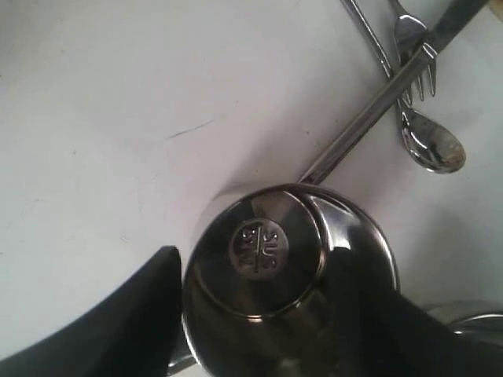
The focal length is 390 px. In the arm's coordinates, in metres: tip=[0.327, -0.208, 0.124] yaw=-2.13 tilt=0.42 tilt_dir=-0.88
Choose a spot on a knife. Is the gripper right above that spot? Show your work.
Knife: at (348, 141)
Spot straight below the gripper: (228, 234)
Gap right in the picture ≈ 0.070 m
Gap up in the picture ≈ 0.053 m
Picture right, in the arm's axes = (cos(yaw), sin(yaw)) = (cos(-2.13), sin(-2.13)) = (-0.531, -0.848)
Picture up, in the arm's axes = (-sin(yaw), cos(yaw)) = (0.848, -0.531)
Move = gap right × picture right + gap up × picture up = 0.070 × (-0.531, -0.848) + 0.053 × (0.848, -0.531) = (0.008, -0.088) m
New position = tip + move = (0.327, -0.208) + (0.008, -0.088) = (0.335, -0.296) m
Length of the move = √(0.008² + (-0.088)²) = 0.088 m
Lined up (within 0.02 m)? 0.088 ≥ 0.02, so no
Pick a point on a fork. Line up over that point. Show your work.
Fork: at (411, 31)
Spot straight below the gripper: (228, 234)
Gap right in the picture ≈ 0.108 m
Gap up in the picture ≈ 0.120 m
Picture right, in the arm's axes = (cos(yaw), sin(yaw)) = (cos(-2.13), sin(-2.13)) = (-0.531, -0.848)
Picture up, in the arm's axes = (-sin(yaw), cos(yaw)) = (0.848, -0.531)
Move = gap right × picture right + gap up × picture up = 0.108 × (-0.531, -0.848) + 0.120 × (0.848, -0.531) = (0.044, -0.155) m
New position = tip + move = (0.327, -0.208) + (0.044, -0.155) = (0.371, -0.363) m
Length of the move = √(0.044² + (-0.155)²) = 0.161 m
Lined up before the move (within 0.02 m)? 0.161 ≥ 0.02, so no
